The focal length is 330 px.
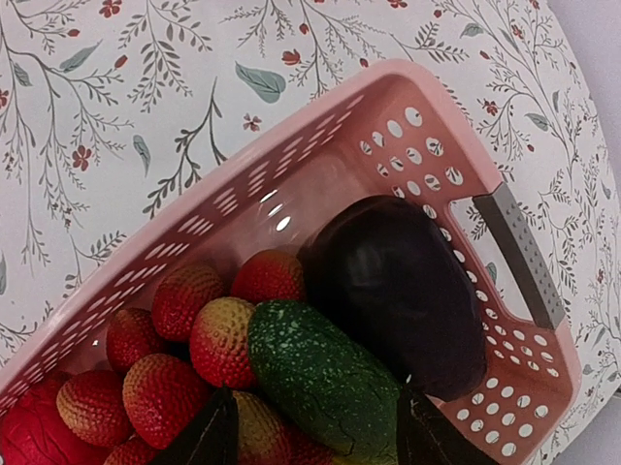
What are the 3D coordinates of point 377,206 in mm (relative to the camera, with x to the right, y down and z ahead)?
(28, -10, 138)

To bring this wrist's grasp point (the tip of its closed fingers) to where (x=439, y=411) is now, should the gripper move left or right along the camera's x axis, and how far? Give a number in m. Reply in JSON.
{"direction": "right", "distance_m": 0.031}

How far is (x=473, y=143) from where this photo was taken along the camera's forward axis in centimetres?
11.4

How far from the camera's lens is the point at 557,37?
24.4cm

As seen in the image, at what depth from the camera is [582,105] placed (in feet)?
0.817

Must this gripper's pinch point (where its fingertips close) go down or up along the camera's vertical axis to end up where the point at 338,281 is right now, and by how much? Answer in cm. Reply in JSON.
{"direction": "up", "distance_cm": 3.2}

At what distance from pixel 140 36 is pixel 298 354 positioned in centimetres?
19.9

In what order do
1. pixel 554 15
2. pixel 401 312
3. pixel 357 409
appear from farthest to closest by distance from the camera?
pixel 554 15 > pixel 401 312 > pixel 357 409

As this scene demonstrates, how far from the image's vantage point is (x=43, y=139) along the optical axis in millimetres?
148

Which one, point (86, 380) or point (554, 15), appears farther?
point (554, 15)

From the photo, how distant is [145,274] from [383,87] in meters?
0.122

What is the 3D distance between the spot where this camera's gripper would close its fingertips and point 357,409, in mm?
15

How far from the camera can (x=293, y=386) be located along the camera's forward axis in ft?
0.307

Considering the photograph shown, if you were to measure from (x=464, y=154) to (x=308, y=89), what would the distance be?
0.351 ft

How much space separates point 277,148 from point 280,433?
0.096 meters

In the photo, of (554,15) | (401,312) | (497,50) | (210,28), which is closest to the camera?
(401,312)

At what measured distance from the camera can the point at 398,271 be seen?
0.410 ft

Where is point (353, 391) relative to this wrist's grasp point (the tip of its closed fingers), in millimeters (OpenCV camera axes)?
(12, -1, 2)

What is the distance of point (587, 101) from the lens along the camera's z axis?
0.828 feet

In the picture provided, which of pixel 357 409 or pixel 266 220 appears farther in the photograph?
pixel 266 220

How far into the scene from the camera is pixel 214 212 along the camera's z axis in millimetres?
125

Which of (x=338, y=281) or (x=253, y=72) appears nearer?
(x=338, y=281)

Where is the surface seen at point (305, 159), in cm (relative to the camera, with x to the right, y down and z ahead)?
(-0.4, -3.7, 17.0)

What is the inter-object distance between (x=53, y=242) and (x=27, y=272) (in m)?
0.028

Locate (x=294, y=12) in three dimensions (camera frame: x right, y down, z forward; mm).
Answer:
(-11, -142, 182)

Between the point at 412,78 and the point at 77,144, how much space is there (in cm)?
17.9

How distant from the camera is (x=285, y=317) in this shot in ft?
0.322
